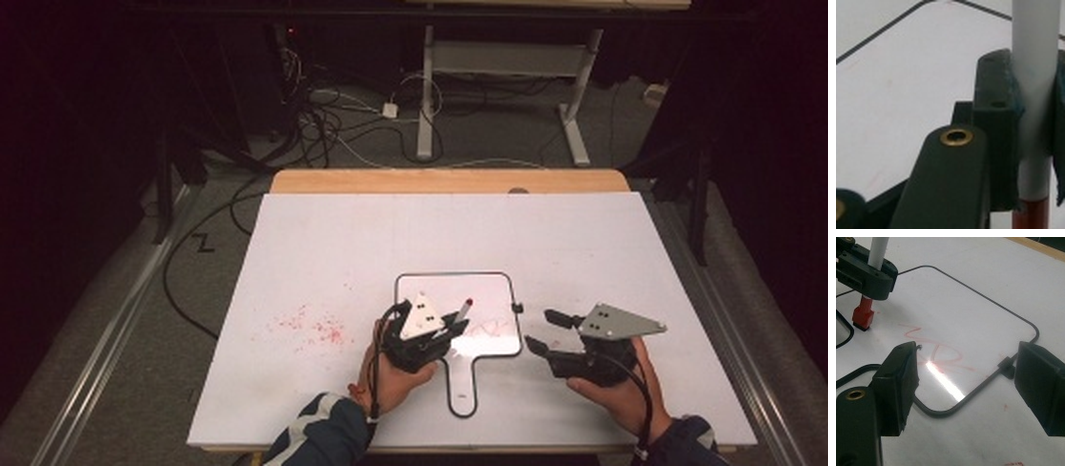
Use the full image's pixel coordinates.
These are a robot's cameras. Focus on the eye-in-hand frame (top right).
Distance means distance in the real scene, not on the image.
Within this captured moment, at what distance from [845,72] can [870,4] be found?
0.072 meters

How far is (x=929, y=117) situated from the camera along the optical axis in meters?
0.177

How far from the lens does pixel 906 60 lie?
20.8 centimetres

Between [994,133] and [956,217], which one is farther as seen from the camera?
[994,133]

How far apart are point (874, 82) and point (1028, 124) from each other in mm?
133

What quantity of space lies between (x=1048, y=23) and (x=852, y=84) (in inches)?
5.85

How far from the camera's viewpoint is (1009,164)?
0.230 ft

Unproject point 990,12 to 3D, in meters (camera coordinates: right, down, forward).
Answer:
(0.026, -0.064, 0.232)

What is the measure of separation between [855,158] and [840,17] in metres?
0.119

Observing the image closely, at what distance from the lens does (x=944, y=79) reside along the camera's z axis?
194 mm

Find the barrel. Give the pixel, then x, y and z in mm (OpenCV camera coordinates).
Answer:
(1036, 30), at (16, -16, 67)

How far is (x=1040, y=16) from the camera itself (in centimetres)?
6.6

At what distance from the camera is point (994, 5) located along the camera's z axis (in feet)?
0.799

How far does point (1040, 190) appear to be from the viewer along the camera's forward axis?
0.286 feet

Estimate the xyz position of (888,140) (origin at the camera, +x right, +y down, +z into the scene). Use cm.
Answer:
(-2.7, 1.2, 17.1)

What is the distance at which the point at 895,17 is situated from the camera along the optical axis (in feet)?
0.800

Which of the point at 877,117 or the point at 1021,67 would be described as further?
the point at 877,117

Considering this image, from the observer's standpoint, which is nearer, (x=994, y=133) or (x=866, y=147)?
(x=994, y=133)
